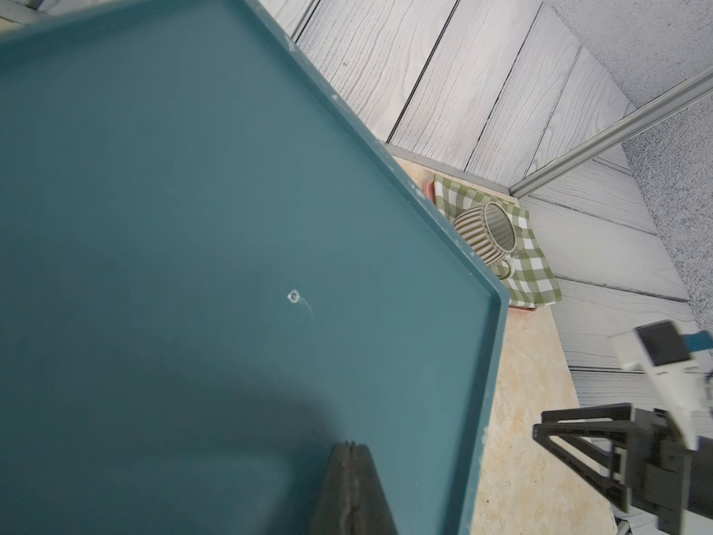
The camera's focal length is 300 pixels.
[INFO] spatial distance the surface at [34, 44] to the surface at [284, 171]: 75 mm
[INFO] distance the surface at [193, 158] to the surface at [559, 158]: 836 mm
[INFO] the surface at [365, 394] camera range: 106 mm
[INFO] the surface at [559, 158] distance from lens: 724 mm
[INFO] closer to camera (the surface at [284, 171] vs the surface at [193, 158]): The surface at [193, 158]
